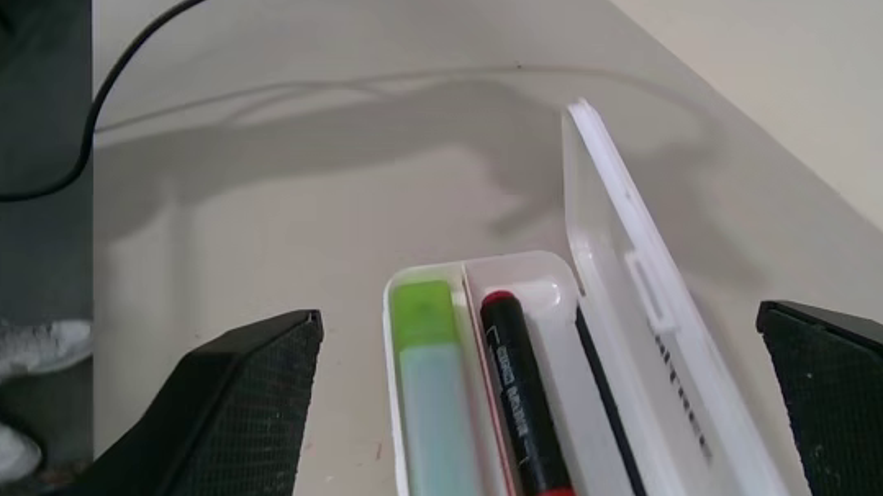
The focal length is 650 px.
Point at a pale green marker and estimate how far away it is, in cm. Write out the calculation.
Pixel: (436, 408)
Opposite edges: (403, 420), (469, 412)
Size in pixels = sqrt((469 - 403)**2 + (420 - 412)**2) = 66 px
True size ~ 2.6 cm
Depth = focal length * true size / size in pixels = 650 * 2.6 / 66 = 25.6 cm
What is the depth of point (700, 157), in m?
0.357
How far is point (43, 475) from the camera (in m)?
0.859
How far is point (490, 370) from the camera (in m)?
0.268
